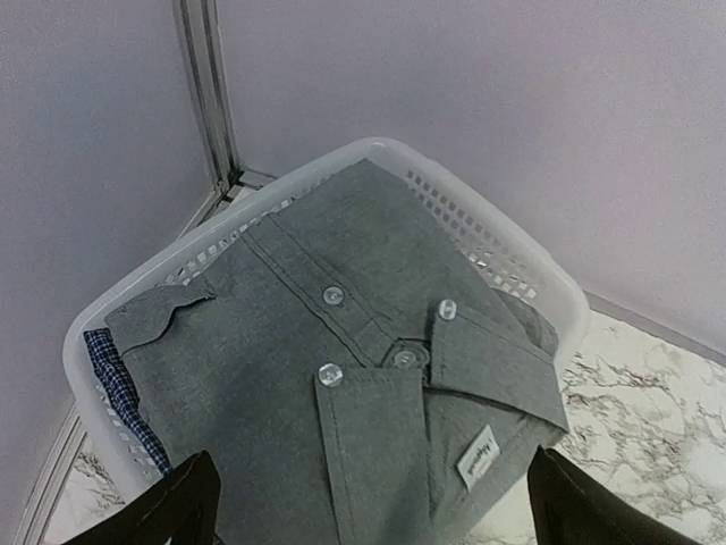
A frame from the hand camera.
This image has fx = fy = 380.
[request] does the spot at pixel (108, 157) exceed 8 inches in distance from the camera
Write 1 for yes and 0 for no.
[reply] 1
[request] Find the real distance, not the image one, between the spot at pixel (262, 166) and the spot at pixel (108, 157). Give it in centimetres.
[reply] 20.5 centimetres.
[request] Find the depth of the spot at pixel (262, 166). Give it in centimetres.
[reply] 46.2 centimetres.
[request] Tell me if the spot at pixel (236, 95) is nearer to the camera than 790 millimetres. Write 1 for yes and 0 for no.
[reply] 1
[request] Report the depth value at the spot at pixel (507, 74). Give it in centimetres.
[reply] 26.6 centimetres.
